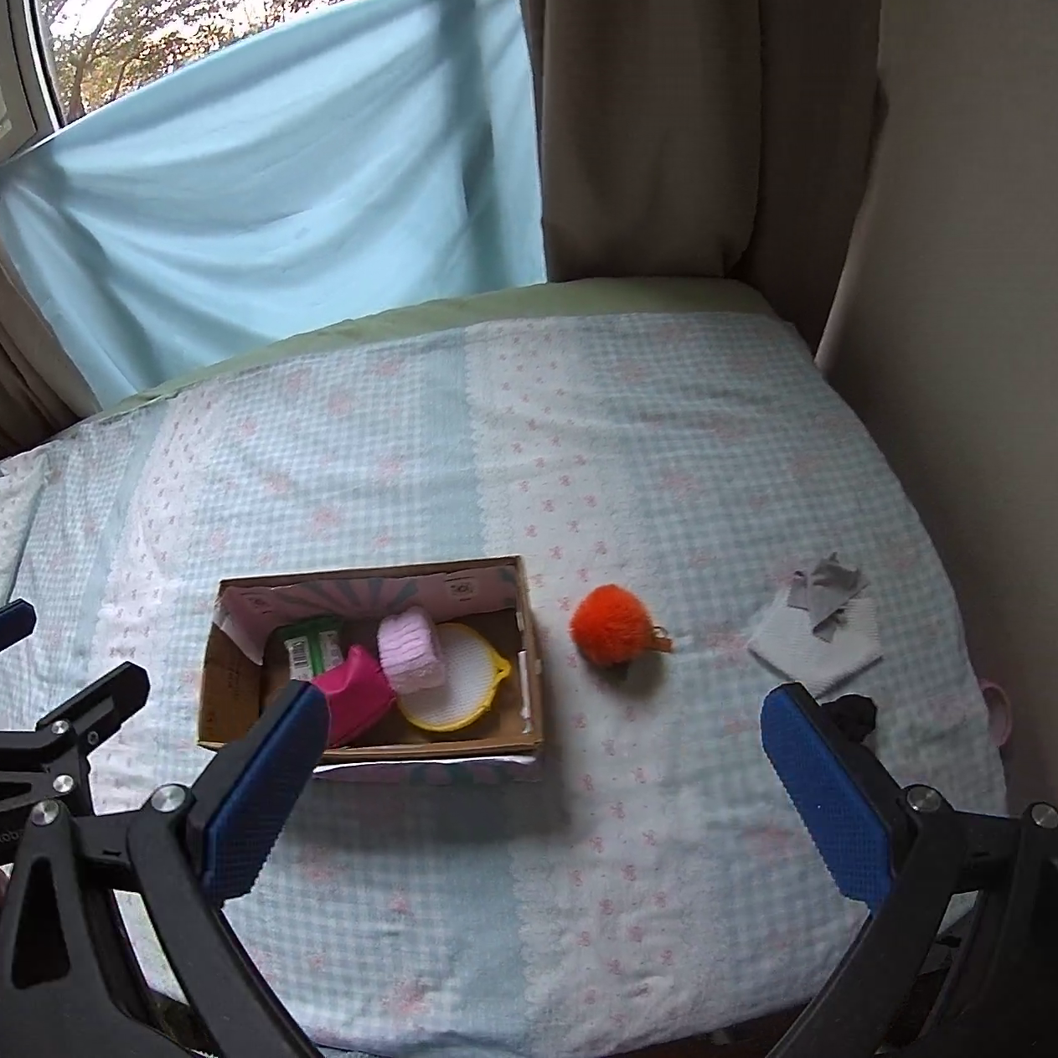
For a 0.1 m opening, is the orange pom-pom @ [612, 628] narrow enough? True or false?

True

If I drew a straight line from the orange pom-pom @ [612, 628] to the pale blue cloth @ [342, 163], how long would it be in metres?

0.963 m

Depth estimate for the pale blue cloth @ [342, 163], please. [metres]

0.736 m

